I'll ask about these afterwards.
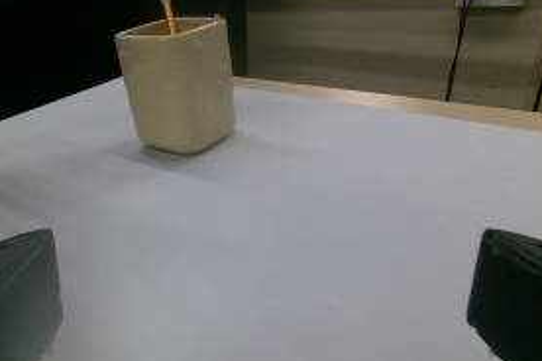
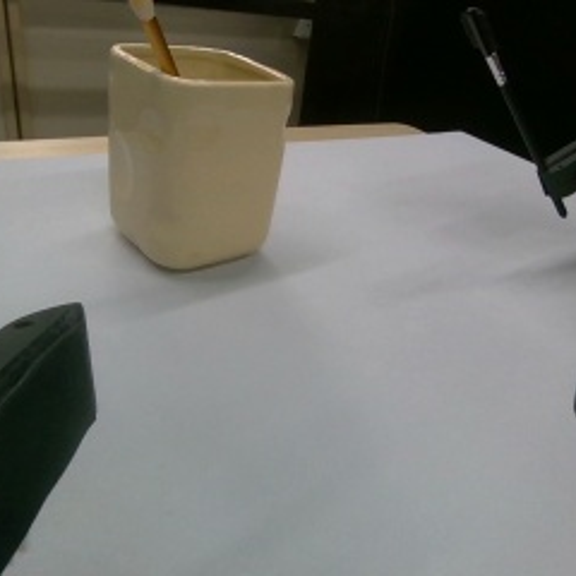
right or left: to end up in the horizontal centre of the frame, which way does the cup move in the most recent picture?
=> Right.
